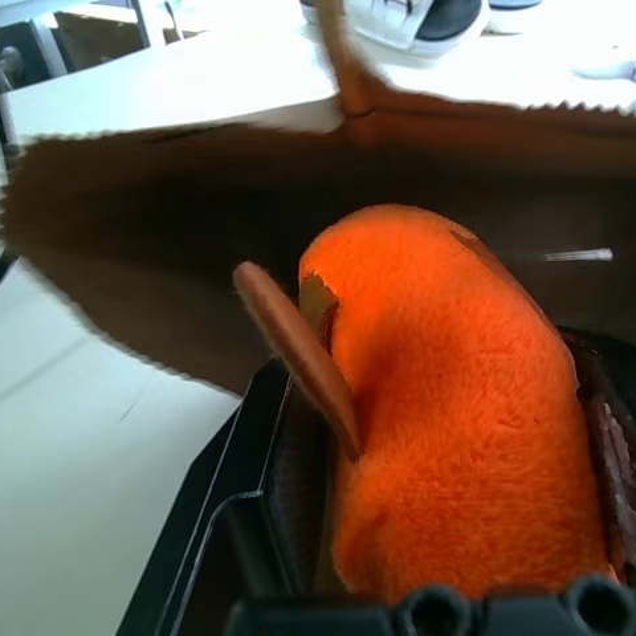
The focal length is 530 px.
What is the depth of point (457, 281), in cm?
7.6
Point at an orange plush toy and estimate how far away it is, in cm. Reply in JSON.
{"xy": [465, 484], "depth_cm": 6.2}
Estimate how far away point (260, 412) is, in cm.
7.1
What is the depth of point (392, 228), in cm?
8.5
